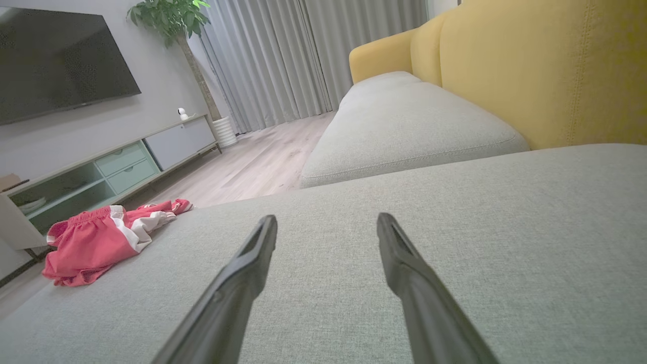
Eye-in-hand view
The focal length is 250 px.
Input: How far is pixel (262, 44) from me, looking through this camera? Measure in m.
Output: Estimated at 3.425 m.
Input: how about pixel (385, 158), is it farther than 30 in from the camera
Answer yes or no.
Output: no
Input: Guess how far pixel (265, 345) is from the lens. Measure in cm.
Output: The depth is 20.5 cm.
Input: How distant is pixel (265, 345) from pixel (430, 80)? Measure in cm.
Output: Looks like 180.9 cm.
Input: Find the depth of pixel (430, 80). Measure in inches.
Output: That's 62.5 in.
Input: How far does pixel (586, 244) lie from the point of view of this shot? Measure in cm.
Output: I'd estimate 20.0 cm.
